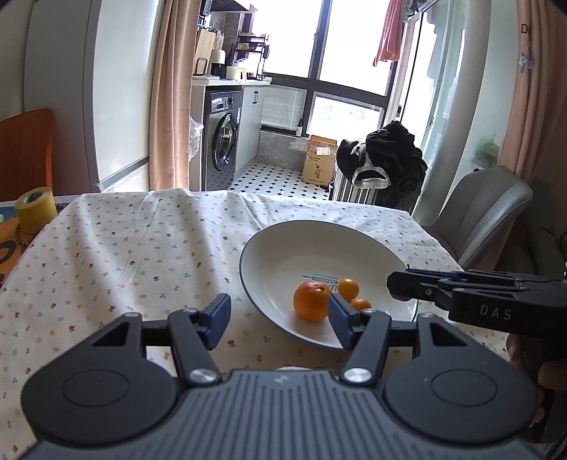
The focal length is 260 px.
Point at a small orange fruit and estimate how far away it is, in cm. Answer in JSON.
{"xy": [312, 296], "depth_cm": 24.9}
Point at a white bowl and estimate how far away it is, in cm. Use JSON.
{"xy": [288, 254], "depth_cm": 33.1}
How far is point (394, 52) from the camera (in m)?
1.47
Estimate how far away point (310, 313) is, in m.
0.25
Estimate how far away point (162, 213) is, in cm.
39.7
